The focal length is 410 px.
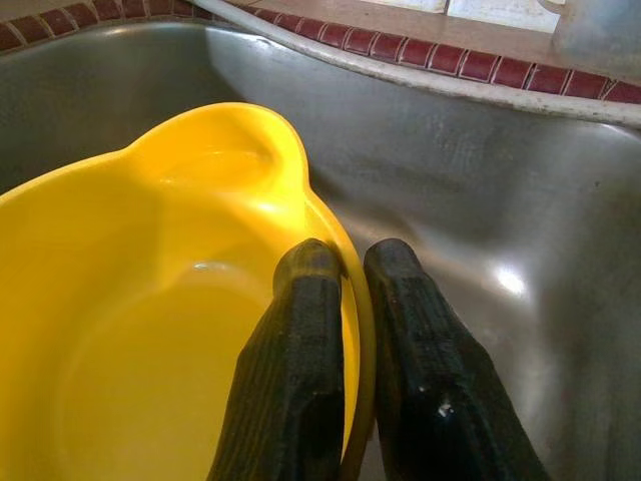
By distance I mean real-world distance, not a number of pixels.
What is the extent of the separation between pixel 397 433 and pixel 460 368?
0.049ft

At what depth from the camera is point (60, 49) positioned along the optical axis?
29.1 cm

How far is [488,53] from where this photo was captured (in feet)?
0.815

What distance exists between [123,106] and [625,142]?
35.1cm

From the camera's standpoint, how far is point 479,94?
0.737 feet

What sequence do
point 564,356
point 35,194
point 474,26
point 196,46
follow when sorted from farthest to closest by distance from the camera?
point 196,46 → point 474,26 → point 564,356 → point 35,194

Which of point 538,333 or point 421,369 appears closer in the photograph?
point 421,369

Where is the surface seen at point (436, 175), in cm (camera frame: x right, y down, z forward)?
(8.0, -4.2, 28.2)

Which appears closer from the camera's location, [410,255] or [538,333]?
[410,255]

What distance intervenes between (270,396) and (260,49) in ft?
0.962

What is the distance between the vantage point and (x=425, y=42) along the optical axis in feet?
0.862

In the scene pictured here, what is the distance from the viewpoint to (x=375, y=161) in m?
0.303

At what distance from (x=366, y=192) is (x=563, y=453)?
20.9 centimetres

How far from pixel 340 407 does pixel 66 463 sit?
10.5cm

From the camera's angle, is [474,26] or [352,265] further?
[474,26]

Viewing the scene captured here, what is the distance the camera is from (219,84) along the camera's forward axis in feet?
1.102

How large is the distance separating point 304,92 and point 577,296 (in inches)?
8.88

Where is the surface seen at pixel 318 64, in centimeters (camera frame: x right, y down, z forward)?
(-0.2, -11.8, 27.7)

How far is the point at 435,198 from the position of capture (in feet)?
0.967

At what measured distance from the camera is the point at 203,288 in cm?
14.5

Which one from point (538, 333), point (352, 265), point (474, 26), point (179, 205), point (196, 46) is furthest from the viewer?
point (196, 46)

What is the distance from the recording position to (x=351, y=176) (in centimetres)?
32.4

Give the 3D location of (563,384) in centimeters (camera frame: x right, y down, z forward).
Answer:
(13.4, 8.3, 22.2)
